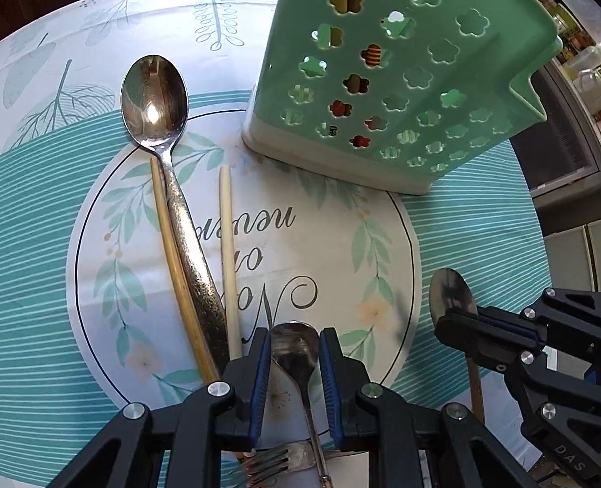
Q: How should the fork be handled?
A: The fork should be grasped by its handle, keeping clear of the tines.
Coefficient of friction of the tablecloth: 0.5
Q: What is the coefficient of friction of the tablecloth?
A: The coefficient of friction of the tablecloth is 0.5.
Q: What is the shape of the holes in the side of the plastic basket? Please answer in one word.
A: Floral
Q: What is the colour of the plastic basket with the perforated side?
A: The plastic basket is light green with a white base.
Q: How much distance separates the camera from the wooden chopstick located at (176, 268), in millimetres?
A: Around 124 mm.
